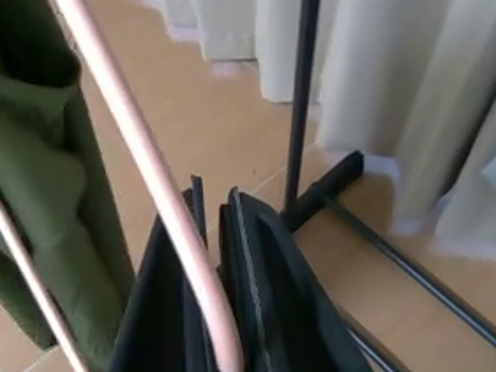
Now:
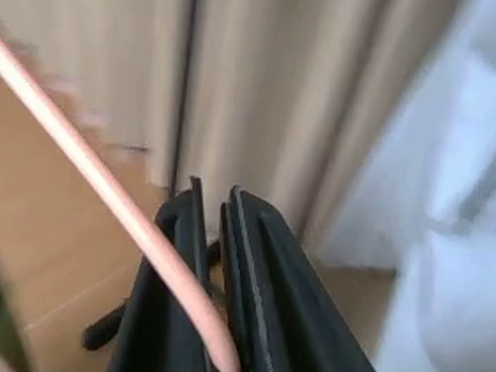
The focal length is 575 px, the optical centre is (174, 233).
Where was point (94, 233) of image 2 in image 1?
[208, 160]
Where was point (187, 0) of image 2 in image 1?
out of view
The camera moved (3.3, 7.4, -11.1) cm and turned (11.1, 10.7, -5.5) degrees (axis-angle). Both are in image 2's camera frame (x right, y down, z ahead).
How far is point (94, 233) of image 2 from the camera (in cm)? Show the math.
In image 1: (208, 160)
Lens distortion: small
Without the rotation = (208, 160) rotated by (-11.1, -10.7, 5.5) degrees = (102, 270)
Shift in y = 270 − 233 = 37 px
Pixels from centre = 270 − 233 = 37 px
Depth = (focal length × move down − pixels from centre × move ahead) ÷ shift = (575 × 7.4 − 37 × (-11.1)) ÷ 37 = (4255 − (-410.7)) ÷ 37 = 4665.7 ÷ 37 = 126.1 cm
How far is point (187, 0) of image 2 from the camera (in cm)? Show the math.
In image 1: out of view, so can't triangulate
Estimated depth ≈ 88.2 cm
